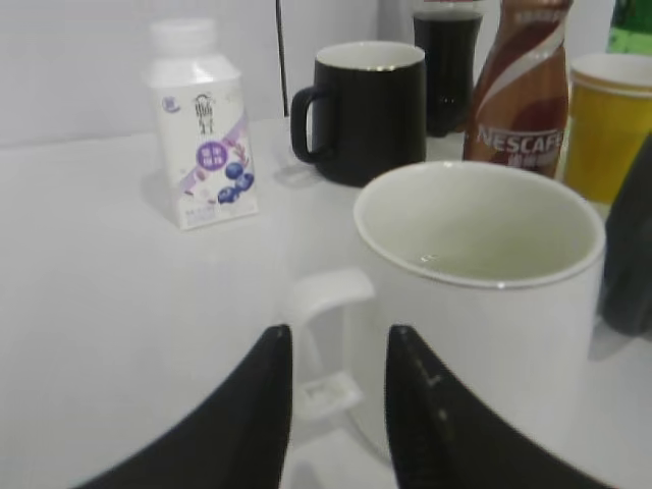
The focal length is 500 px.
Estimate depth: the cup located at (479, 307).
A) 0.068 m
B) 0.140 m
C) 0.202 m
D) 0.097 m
B
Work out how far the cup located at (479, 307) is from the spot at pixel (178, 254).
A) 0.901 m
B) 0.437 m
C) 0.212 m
C
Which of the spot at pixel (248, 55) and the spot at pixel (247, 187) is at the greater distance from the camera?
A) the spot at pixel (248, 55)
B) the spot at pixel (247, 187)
A
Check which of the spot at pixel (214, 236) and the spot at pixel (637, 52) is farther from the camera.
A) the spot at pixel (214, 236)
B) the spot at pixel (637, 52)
B
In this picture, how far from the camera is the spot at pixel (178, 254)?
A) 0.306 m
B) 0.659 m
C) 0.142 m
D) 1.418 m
A
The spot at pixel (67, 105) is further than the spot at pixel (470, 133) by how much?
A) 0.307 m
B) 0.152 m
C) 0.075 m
B
